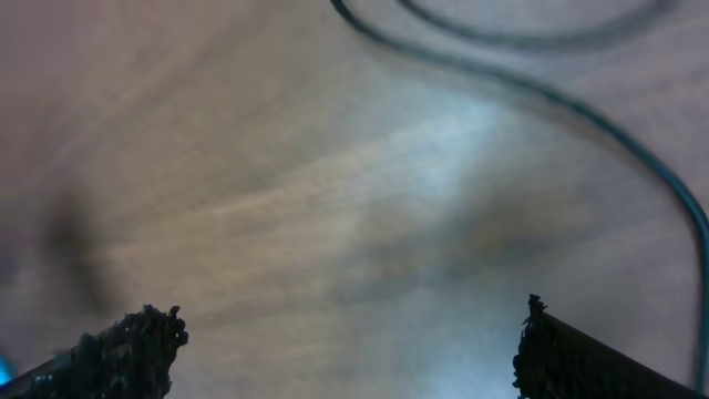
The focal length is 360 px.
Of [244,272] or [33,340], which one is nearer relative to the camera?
[244,272]

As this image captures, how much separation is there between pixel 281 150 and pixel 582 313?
0.632 ft

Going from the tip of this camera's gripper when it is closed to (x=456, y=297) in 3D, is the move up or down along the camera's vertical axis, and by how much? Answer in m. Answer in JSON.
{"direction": "down", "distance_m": 0.021}

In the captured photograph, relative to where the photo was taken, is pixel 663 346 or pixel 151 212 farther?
pixel 151 212

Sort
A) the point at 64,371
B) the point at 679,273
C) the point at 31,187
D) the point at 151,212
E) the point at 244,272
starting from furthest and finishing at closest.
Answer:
the point at 31,187
the point at 151,212
the point at 244,272
the point at 679,273
the point at 64,371

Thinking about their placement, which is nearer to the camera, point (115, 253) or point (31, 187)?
point (115, 253)

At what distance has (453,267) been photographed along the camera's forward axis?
0.202 m

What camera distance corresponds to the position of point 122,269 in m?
0.290

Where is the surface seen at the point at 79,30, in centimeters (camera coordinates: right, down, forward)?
(-21.9, -13.5, 28.6)

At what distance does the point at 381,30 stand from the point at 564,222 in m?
0.143

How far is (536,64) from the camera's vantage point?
0.590 ft

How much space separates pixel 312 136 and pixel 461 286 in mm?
125

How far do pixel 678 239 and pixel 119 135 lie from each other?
14.21 inches

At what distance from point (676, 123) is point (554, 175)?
0.054m

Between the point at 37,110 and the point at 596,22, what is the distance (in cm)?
41.7

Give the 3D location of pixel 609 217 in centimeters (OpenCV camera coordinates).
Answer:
(12.7, 1.0, 17.4)

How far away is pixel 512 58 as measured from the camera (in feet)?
0.602

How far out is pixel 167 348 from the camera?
9.0 cm

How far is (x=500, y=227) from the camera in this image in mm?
192

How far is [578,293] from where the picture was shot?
181mm

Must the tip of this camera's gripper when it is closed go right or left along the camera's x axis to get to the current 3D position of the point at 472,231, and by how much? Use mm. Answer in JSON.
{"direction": "right", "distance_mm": 66}

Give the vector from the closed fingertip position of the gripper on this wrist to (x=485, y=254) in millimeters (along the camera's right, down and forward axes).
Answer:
(73, -4, 101)

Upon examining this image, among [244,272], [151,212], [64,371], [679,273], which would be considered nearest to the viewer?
[64,371]

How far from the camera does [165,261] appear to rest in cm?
27.3

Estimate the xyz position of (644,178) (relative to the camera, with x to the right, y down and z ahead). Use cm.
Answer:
(13.9, -0.9, 16.8)

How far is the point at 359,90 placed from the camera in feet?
0.696

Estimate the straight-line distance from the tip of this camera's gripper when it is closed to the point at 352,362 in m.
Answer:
0.150
